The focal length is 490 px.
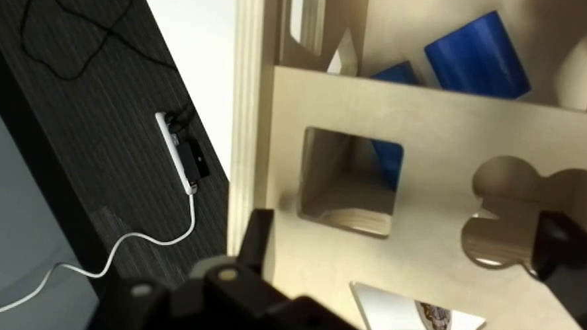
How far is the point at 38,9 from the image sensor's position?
138.1 centimetres

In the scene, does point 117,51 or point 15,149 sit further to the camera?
point 15,149

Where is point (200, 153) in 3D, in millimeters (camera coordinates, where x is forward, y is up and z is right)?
(1292, 31, -244)

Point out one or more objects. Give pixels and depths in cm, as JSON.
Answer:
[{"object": "lid", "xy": [433, 117], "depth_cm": 15.5}]

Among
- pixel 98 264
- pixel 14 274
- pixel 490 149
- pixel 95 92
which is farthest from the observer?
pixel 98 264

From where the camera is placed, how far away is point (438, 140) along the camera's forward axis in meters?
0.156

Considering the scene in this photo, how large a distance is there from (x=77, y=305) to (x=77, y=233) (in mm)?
209

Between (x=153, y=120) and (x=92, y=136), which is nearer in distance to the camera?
(x=153, y=120)

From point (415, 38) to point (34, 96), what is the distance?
147.4cm

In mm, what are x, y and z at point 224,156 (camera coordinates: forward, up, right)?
(343, 6, -48)

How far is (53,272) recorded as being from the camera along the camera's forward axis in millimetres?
1350

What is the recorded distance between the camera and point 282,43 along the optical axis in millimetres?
175

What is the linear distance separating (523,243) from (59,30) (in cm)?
144.9

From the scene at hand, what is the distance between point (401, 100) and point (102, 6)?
1315 millimetres

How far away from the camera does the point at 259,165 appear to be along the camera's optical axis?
6.97 inches

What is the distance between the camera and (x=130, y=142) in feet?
4.509

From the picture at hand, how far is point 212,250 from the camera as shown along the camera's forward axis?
4.468 feet

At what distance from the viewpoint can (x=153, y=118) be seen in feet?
4.340
